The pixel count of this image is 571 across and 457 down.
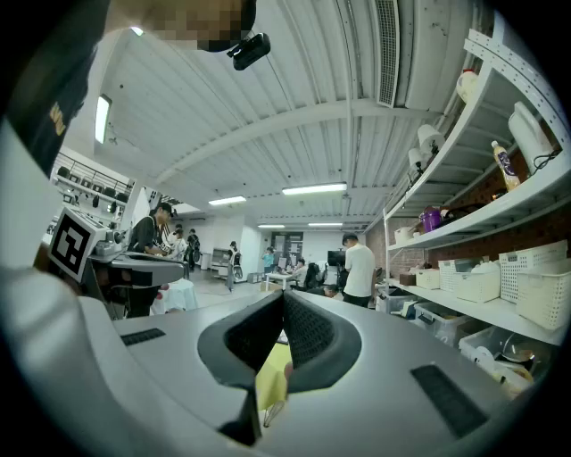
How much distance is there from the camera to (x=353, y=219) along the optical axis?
455.6 cm

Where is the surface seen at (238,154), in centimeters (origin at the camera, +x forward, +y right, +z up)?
(219.9, -83.0, 124.2)

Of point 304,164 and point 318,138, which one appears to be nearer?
point 318,138

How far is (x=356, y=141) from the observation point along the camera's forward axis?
5.531 feet

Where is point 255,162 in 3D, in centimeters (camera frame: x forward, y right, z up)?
(237.5, -55.1, 116.6)

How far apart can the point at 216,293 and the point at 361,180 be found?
4646mm

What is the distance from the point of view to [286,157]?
87.07 inches

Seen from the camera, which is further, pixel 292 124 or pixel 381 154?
pixel 381 154

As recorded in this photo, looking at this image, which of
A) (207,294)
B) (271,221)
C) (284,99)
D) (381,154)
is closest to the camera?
(284,99)

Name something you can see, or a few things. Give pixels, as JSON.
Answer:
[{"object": "green cloth", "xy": [272, 379]}]

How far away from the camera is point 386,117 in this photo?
3.855 ft

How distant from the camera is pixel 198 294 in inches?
115.04

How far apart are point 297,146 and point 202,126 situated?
1.480m

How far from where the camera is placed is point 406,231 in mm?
1115

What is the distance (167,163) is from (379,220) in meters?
5.885

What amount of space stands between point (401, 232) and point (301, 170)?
78.23 inches

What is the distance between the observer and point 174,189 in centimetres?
349.1

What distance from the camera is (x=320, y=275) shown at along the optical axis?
3712 mm
